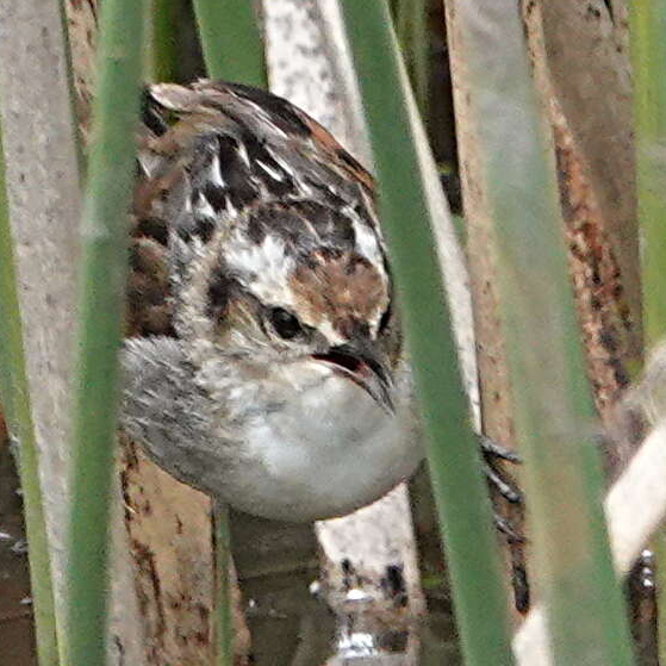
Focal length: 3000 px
The bird at pixel 263,309 is at a depth of 385 millimeters.
Along the camera's viewing axis, the spot at 207,303 is 392 millimeters out.
The distance from the camera to the spot at 546,246 comes out to 239 millimeters.
Looking through the camera, the spot at 242,491 is about 380 millimeters away.
The image puts the spot at 358,412 at a depth of 376 millimeters.
